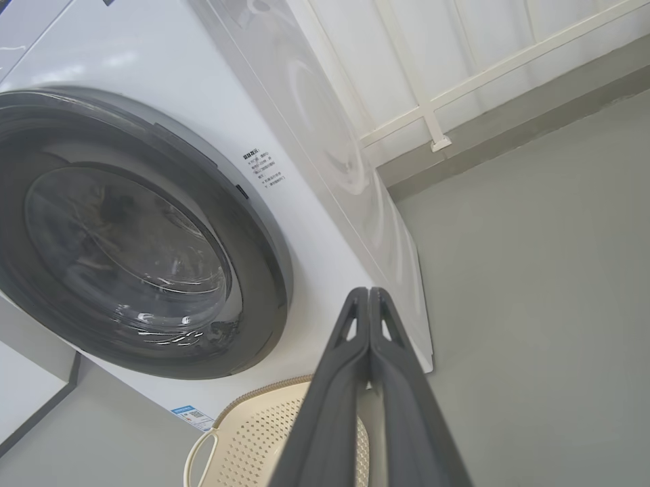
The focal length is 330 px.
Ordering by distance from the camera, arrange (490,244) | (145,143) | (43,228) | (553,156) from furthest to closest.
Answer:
(553,156) → (490,244) → (43,228) → (145,143)

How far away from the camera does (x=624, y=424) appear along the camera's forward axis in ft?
1.215

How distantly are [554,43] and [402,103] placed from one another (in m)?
0.531

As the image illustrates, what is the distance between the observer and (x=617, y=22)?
1064mm

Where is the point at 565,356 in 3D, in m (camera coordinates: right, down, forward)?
(0.388, 0.181, 0.484)

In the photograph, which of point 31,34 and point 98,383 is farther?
point 98,383

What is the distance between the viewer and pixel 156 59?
0.362 m

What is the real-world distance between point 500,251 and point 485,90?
0.804 meters

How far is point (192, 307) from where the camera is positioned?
22.70 inches

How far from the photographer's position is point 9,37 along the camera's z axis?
1.221 feet

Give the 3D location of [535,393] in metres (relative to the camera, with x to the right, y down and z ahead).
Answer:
(0.327, 0.233, 0.467)

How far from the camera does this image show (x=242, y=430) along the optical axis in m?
0.646

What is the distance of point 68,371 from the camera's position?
1.732 metres

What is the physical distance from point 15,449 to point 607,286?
2.340 metres

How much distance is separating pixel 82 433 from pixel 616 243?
5.752 ft

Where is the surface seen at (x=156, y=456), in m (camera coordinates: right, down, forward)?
(-0.450, 0.566, 0.874)

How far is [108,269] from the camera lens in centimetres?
58.1

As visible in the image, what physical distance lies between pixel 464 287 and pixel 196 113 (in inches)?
24.53

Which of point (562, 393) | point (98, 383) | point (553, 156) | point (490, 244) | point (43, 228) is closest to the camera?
point (562, 393)

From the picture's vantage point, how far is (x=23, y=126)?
379 millimetres

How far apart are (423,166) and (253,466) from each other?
41.15 inches

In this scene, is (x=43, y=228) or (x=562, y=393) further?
(x=43, y=228)

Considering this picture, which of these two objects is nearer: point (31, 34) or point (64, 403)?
point (31, 34)
